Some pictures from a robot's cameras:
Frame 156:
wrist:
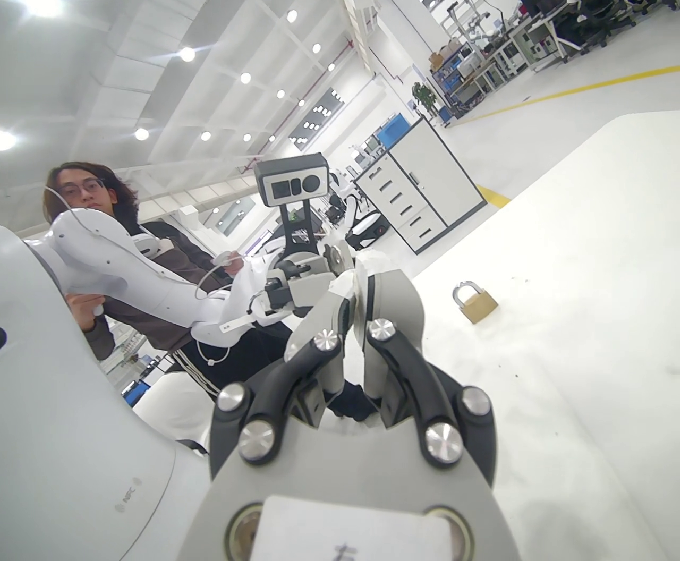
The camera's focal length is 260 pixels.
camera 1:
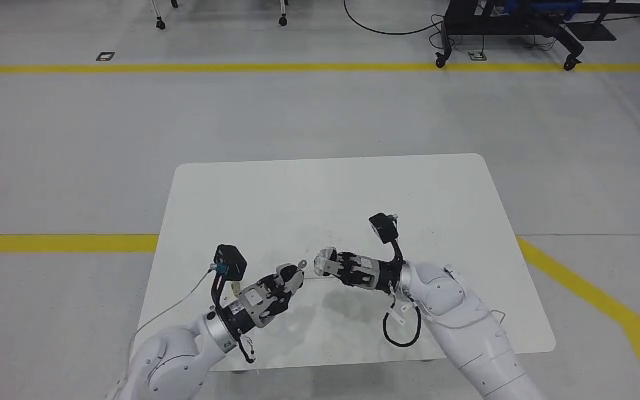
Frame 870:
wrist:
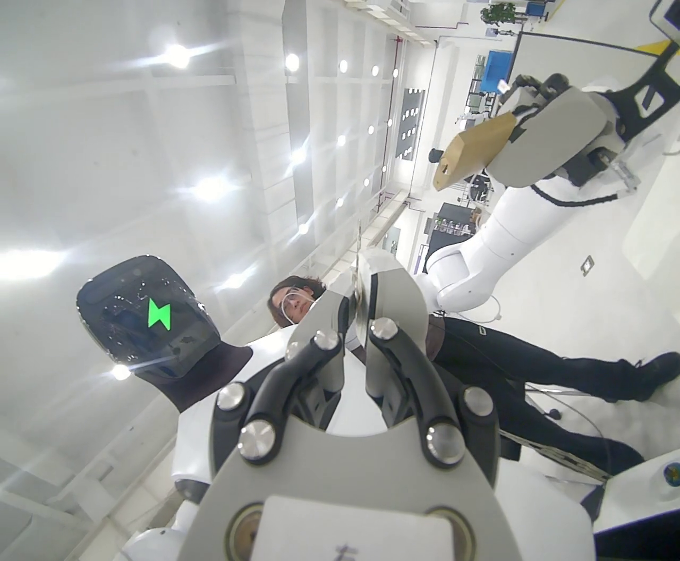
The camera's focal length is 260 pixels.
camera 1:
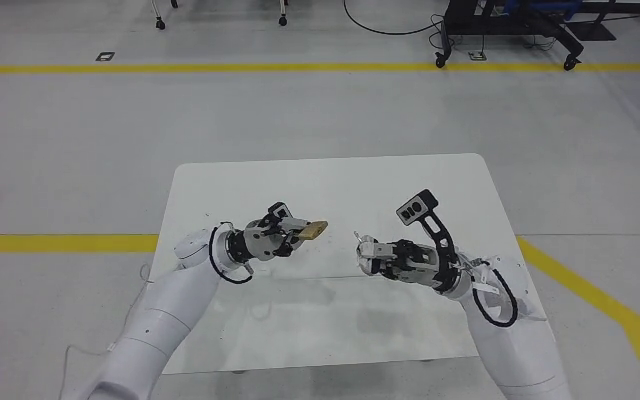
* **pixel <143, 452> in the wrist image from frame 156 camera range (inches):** 11.9
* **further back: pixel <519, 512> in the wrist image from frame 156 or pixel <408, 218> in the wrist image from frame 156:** pixel <408, 218> in the wrist image from frame 156
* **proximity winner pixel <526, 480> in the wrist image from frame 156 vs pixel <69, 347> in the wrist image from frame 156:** pixel <526, 480> in the wrist image from frame 156
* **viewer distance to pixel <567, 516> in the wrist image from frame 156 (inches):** 6.1
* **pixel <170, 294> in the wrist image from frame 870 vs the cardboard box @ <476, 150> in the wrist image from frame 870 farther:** pixel <170, 294> in the wrist image from frame 870
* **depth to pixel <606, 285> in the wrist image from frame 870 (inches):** 54.3
